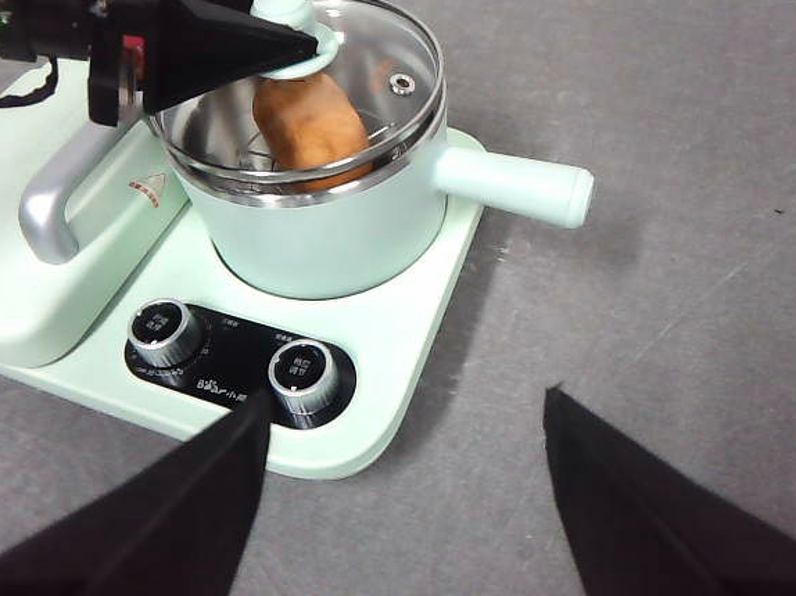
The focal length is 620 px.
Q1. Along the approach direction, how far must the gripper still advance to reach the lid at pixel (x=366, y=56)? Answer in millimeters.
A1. 281 millimeters

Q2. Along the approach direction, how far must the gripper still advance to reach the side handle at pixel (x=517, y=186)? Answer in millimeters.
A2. 213 millimeters

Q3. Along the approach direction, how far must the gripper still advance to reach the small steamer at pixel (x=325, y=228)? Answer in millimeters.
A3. 197 millimeters

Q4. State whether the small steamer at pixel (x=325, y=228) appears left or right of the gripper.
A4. left

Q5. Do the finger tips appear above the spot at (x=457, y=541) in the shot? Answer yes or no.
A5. yes

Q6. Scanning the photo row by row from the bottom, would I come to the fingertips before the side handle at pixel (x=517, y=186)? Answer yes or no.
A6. yes

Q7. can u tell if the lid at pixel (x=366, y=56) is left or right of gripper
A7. left

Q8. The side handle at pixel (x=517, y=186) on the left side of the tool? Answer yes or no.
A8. no

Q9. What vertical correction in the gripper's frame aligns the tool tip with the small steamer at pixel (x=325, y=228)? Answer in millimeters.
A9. down by 27 millimeters

